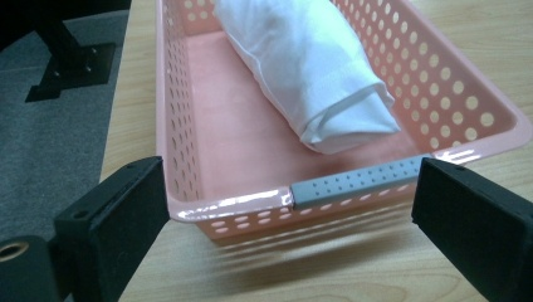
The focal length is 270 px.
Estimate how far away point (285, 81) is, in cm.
21.2
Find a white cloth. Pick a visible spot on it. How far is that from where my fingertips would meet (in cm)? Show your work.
Where the fingertips would meet: pixel (289, 169), depth ≈ 11.4 cm
White cloth: pixel (294, 40), depth ≈ 20.7 cm
Forward = object depth - fingertip depth = 20.7 - 11.4 = 9.3 cm
Right of the fingertips ≈ 1.2 cm
Down from the fingertips ≈ -9.1 cm
Distance = √(forward² + right² + down²) = √(9.3² + 1.2² + (-9.1)²) = 13.1 cm
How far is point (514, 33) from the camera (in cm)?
33.3
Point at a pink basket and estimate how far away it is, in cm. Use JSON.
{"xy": [250, 184], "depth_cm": 23.1}
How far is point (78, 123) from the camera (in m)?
1.100
